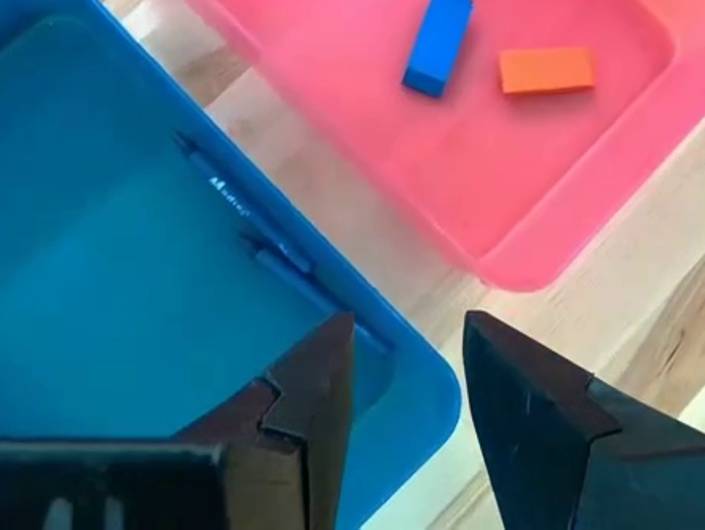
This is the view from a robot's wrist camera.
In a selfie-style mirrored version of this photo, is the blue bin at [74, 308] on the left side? no
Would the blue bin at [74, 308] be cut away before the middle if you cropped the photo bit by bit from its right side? no
